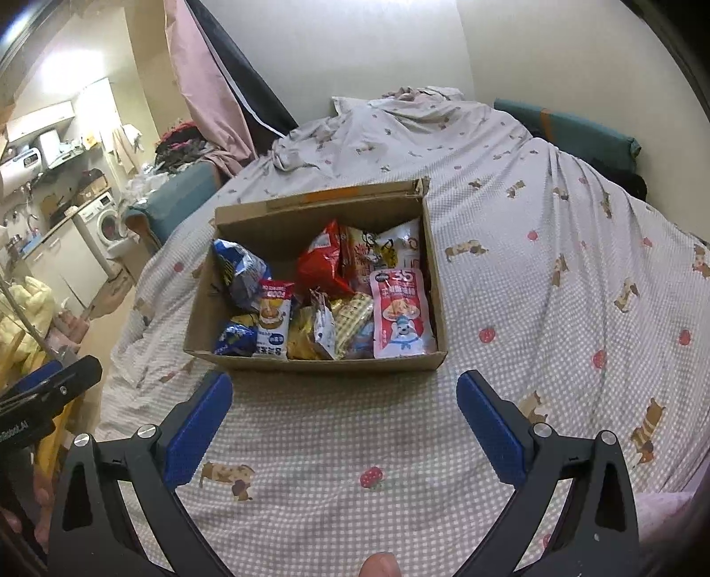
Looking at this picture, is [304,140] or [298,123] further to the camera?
[298,123]

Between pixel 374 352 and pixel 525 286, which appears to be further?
pixel 525 286

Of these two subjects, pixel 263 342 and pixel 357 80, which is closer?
pixel 263 342

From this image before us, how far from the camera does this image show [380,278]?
0.974 feet

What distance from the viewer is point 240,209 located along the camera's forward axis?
16.41 inches

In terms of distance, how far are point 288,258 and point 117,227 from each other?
2.787ft

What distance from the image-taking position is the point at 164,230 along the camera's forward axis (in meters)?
0.532

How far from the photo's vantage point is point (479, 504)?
161 mm

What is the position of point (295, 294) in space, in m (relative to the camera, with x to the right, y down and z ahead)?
(-0.059, 0.000, 0.331)

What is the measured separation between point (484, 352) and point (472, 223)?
0.878 ft

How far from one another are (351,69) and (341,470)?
1.766 m

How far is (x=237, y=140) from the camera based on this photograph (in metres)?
0.980

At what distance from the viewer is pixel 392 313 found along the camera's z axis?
0.886 ft

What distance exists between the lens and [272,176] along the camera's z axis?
3.160 feet

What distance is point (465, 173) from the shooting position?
23.35 inches

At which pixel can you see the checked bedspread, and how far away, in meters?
(400, 444), 0.229 meters

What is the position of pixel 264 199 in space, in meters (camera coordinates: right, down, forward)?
(-0.252, -0.303, 0.803)

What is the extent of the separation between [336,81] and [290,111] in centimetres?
32.8
